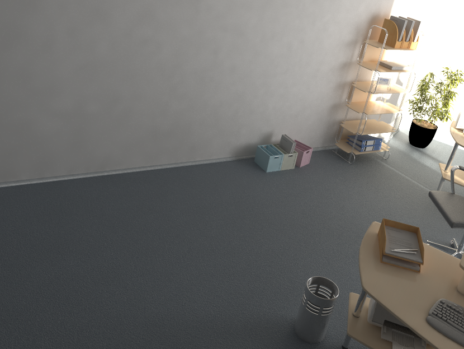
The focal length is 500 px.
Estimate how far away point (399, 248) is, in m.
2.947
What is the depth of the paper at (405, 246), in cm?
296.0
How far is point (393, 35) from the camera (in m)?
5.325
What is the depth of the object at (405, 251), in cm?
286.5
